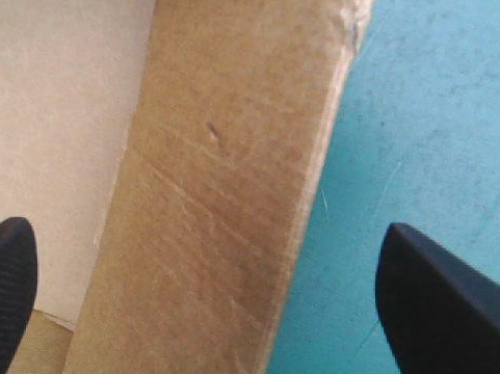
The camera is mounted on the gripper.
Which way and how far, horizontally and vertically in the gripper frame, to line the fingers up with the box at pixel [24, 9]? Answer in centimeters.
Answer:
Left: 9 centimeters; up: 4 centimeters
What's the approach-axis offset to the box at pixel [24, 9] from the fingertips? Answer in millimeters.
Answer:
Approx. 150 millimeters
